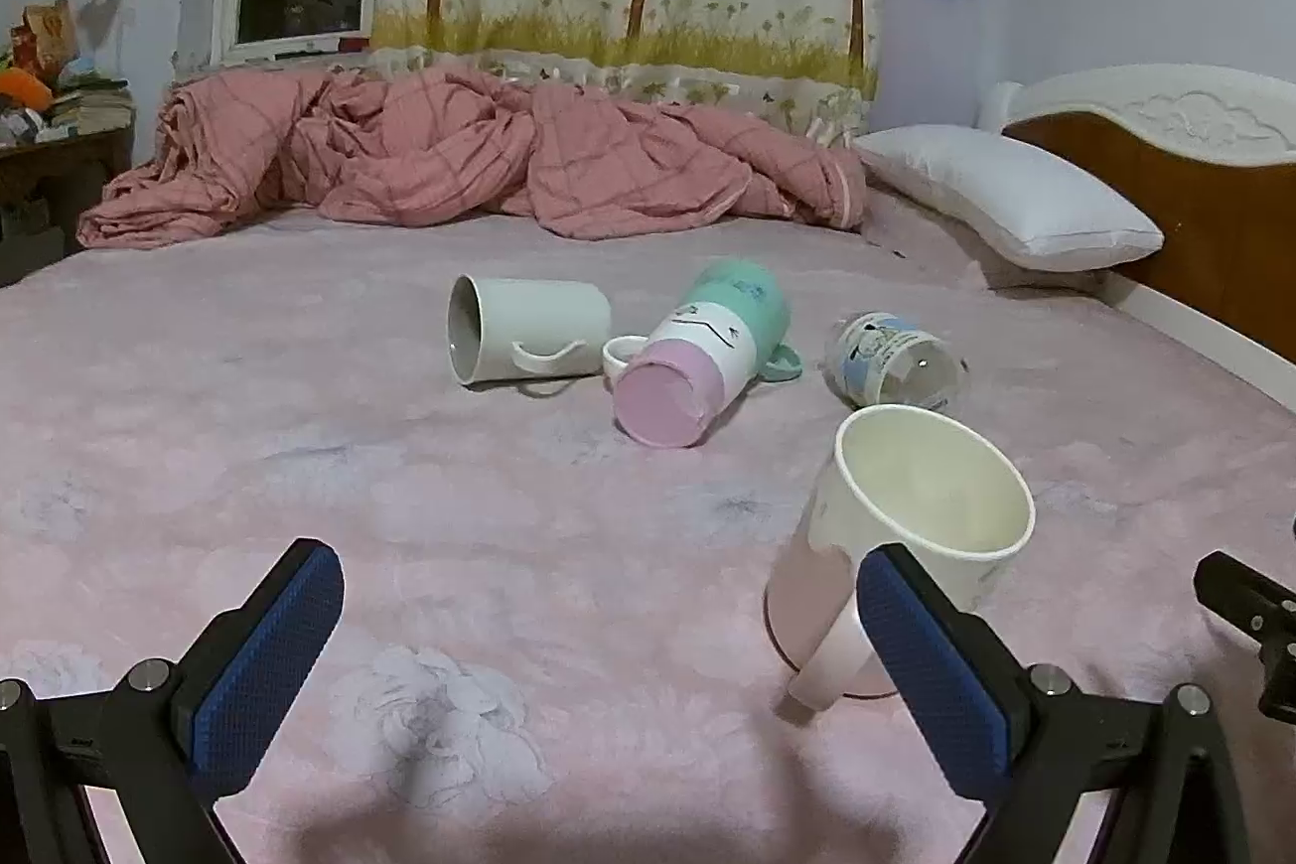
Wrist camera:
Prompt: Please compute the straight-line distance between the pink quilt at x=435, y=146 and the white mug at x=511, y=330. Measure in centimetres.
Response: 73.7 cm

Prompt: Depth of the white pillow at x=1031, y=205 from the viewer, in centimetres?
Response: 78.3 cm

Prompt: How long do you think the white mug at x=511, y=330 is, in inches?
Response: 5.1 in

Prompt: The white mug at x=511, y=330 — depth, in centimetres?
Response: 43.0 cm

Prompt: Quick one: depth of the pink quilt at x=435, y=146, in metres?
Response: 1.024 m

